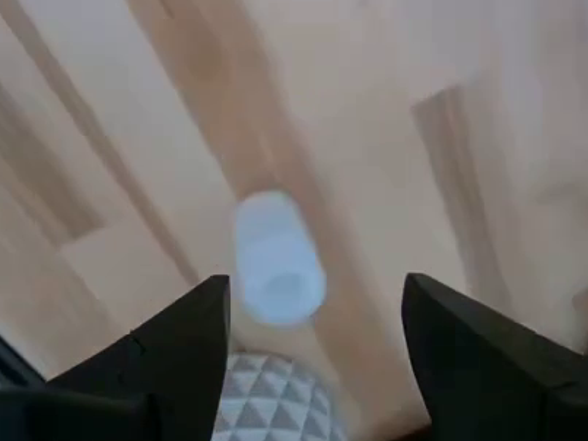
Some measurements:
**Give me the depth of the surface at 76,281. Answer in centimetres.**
~22.9 cm.

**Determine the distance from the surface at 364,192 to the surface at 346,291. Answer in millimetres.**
~61 mm.

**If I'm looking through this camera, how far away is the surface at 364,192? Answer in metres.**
~0.238 m.

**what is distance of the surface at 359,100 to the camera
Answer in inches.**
~8.5 in.

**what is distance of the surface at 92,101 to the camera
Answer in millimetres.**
~191 mm.

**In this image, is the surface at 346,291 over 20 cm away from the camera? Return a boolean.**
True

